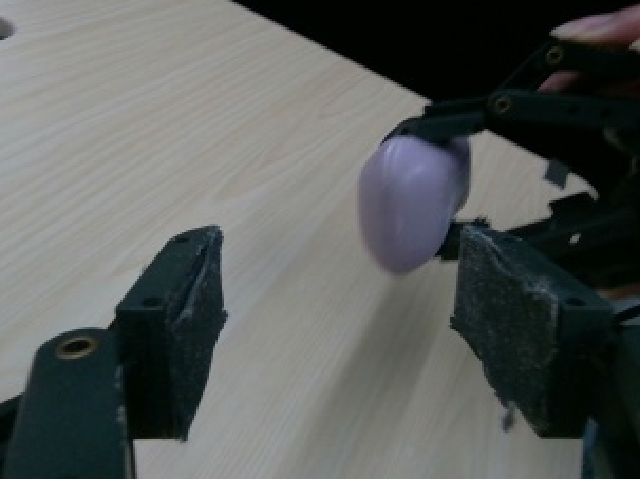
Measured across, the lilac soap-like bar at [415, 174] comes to 4.0 cm.
